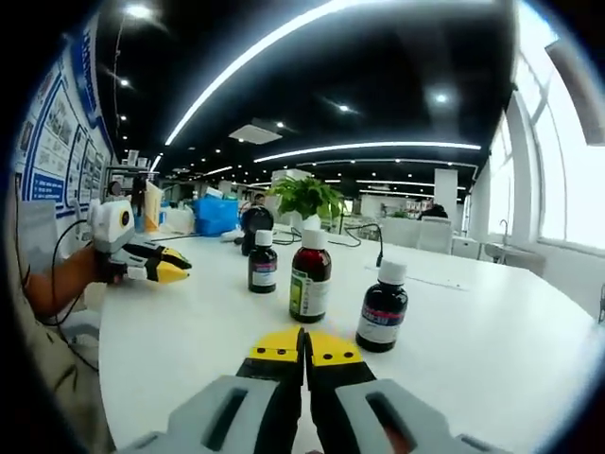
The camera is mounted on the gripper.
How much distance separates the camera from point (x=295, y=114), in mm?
Somewhere near 3335 millimetres.
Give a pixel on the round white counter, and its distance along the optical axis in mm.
(x=190, y=331), 171 millimetres
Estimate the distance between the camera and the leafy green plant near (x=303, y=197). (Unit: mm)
That's 947 millimetres.
